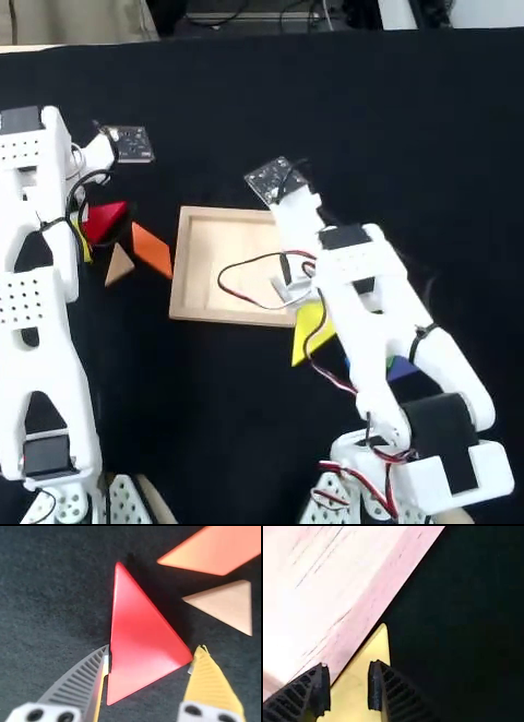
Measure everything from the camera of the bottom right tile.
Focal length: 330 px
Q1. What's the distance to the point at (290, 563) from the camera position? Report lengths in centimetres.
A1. 12.8 centimetres

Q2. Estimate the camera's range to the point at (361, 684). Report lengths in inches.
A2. 5.7 inches

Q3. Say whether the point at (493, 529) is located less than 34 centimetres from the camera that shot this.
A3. Yes

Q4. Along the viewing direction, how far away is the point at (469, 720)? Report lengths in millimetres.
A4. 160 millimetres

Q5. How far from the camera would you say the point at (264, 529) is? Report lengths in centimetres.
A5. 12.3 centimetres

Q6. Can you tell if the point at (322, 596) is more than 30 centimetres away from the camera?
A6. No

